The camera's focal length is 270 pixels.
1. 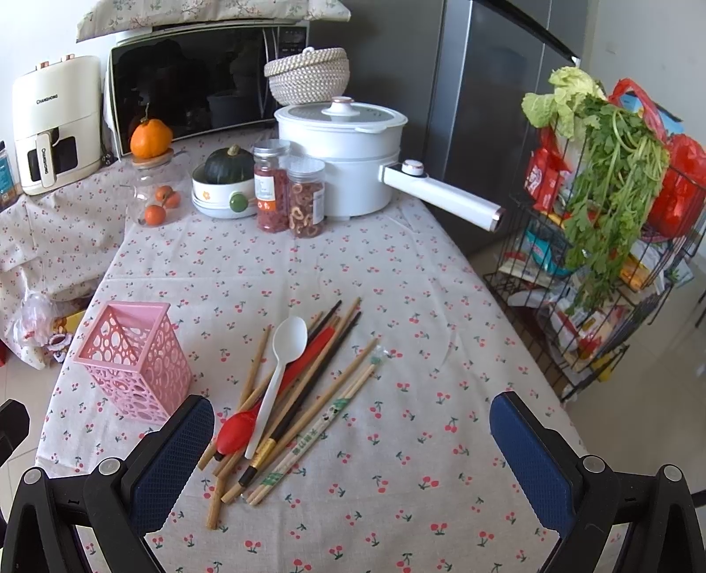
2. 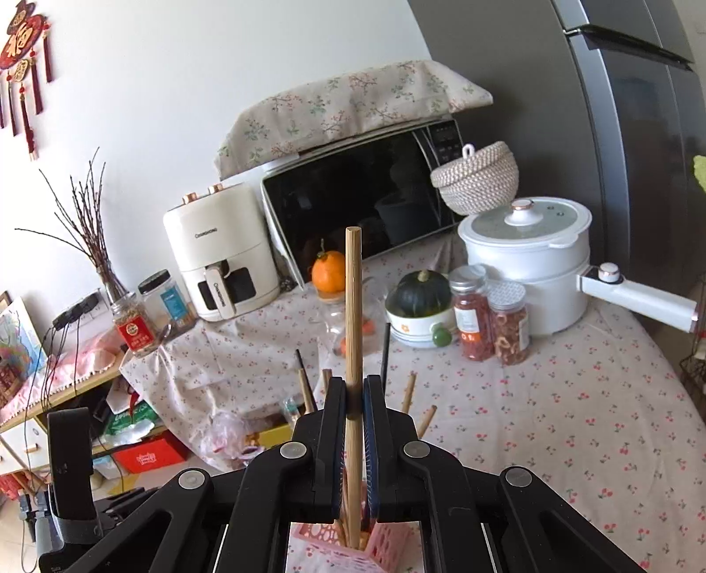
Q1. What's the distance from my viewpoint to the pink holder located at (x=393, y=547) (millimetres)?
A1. roughly 255 mm

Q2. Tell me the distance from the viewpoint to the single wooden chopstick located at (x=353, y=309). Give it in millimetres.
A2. roughly 132 mm

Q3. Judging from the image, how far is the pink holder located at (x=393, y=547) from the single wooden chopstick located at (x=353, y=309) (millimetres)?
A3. roughly 279 mm

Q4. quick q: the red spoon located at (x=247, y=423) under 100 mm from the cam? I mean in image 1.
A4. no

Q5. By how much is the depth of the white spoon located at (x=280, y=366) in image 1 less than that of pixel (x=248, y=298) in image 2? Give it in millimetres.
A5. 424 mm

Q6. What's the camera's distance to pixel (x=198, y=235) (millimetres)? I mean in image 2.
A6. roughly 664 mm

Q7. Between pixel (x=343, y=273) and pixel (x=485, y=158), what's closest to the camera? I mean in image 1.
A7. pixel (x=343, y=273)

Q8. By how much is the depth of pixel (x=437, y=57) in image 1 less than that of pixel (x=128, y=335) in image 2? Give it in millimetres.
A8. 103 mm

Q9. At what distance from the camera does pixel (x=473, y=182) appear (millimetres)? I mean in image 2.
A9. roughly 525 mm

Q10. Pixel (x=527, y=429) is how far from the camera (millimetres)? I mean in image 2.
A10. roughly 361 mm

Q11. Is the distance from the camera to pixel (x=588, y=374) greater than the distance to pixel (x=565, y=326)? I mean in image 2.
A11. no

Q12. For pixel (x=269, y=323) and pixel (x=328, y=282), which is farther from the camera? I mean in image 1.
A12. pixel (x=328, y=282)

